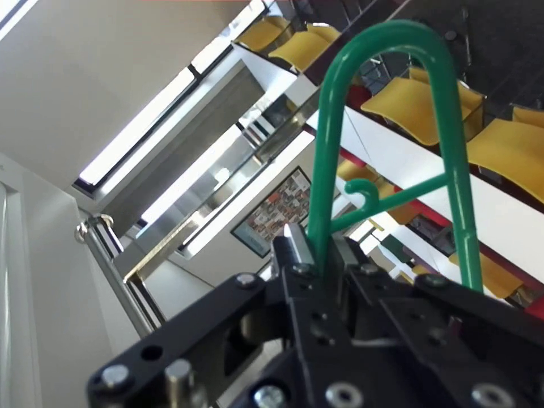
Q1. Is pixel (385, 149) nearer the camera than pixel (100, 314) is?
A. Yes
B. No
A1. B

Q2. Is pixel (522, 234) nearer the camera than pixel (119, 88) is?
A. No
B. Yes
A2. B

Q3. Is pixel (431, 259) nearer the camera than pixel (510, 239) is?
A. No
B. Yes
A3. A

